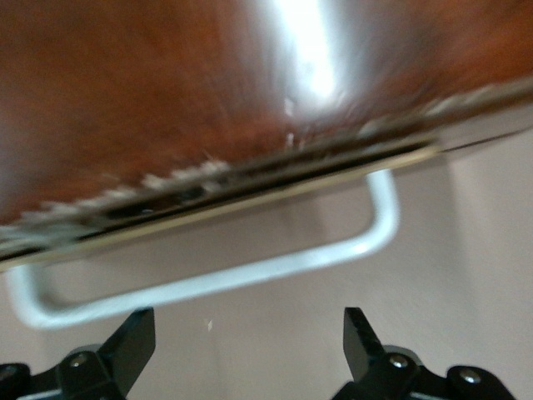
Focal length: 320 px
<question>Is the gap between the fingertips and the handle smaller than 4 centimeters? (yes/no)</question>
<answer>no</answer>
